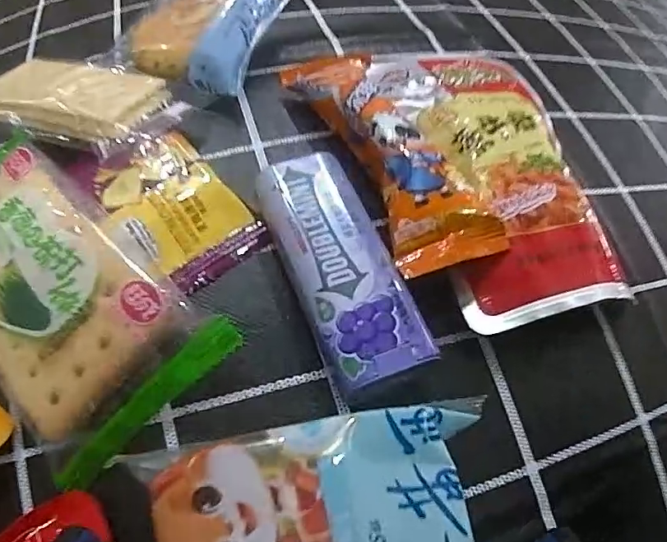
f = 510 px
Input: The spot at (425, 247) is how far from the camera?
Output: That's 14.8 cm.
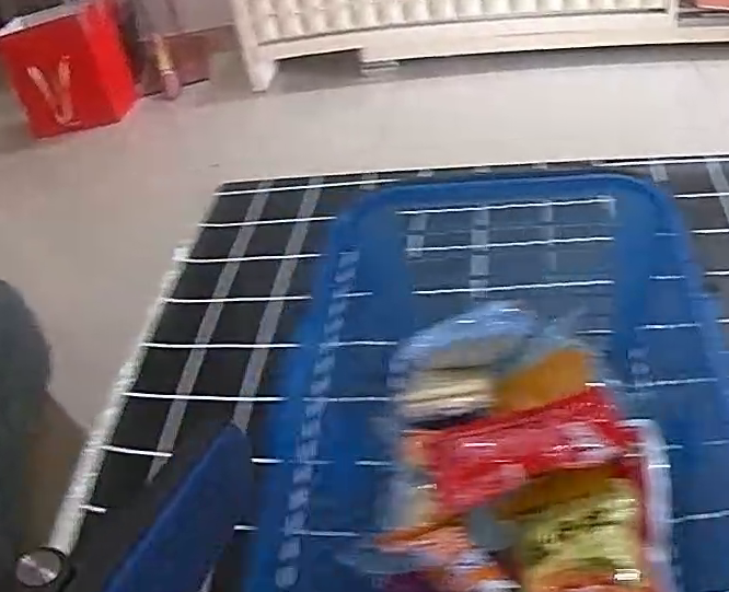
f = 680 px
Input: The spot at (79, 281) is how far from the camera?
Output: That's 136.9 cm.
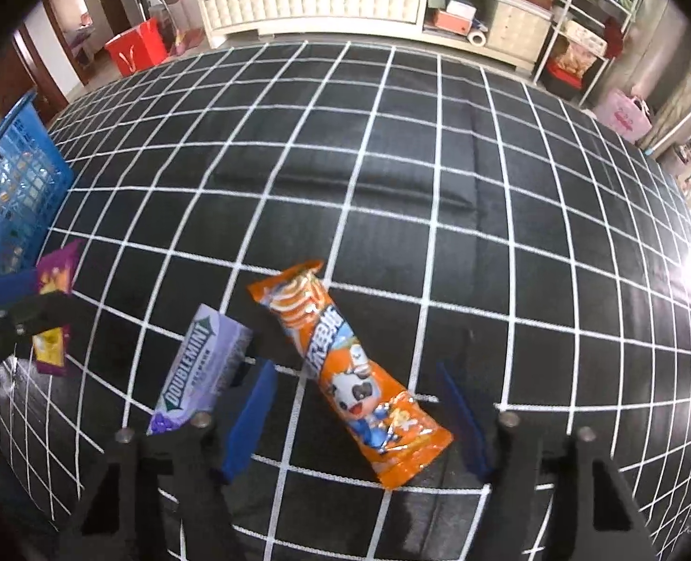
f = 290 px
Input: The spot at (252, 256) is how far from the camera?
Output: That's 15.6 cm.
